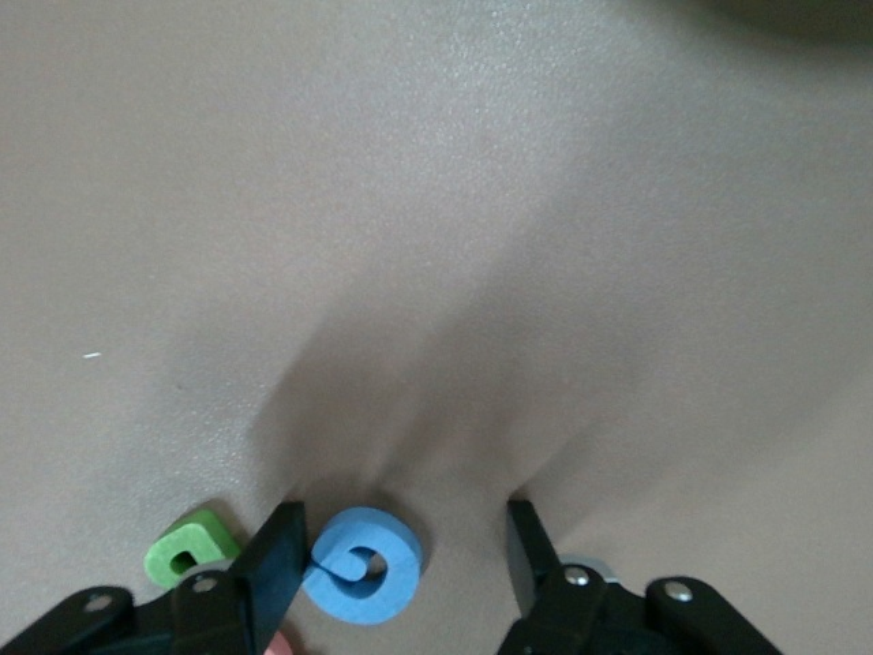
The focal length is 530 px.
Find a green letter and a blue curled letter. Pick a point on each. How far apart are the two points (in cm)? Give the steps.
Green letter: pixel (191, 547), depth: about 14.4 cm
Blue curled letter: pixel (360, 561), depth: about 14.4 cm
Difference in the image plane: about 4.7 cm
Depth difference = 14.4 - 14.4 = 0.0 cm
Distance = sqrt(difference in the image plane^2 + depth difference^2) = sqrt(4.7^2 + 0.0^2) = 4.7 cm
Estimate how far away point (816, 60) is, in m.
0.130
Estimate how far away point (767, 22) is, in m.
0.129
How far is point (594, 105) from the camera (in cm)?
13.4
